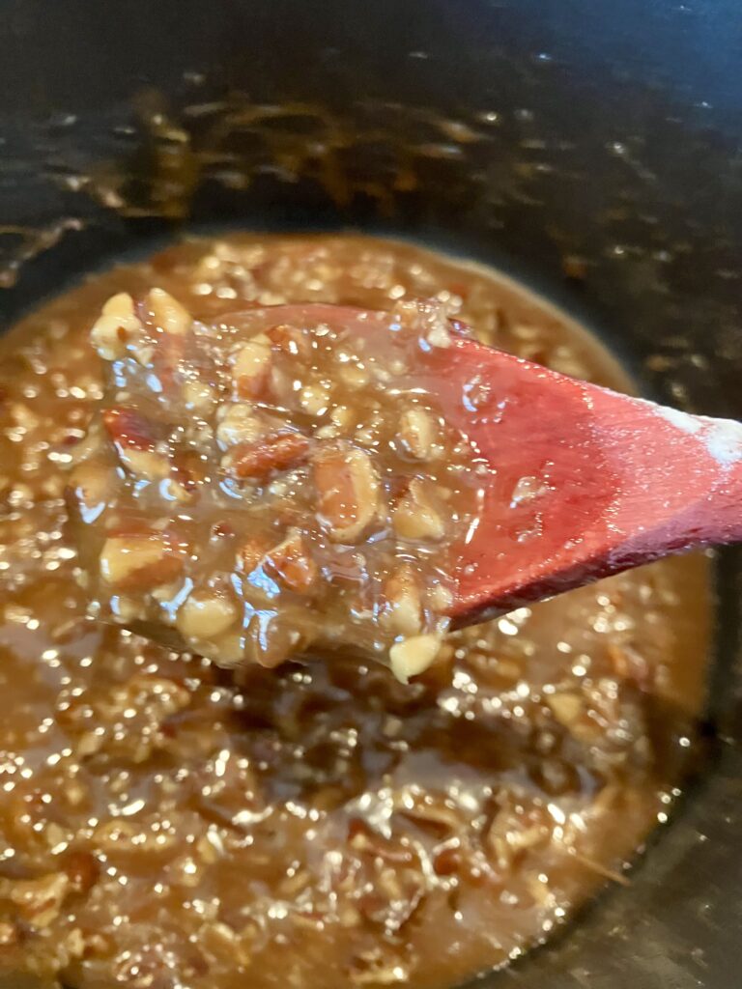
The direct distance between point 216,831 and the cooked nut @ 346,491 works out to 6.5 cm.
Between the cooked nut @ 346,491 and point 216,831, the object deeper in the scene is point 216,831.
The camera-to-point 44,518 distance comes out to 22.5 cm.
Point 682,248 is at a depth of 23.4 cm.
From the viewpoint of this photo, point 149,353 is 18.7 cm away.
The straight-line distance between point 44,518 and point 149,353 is 5.1 cm.
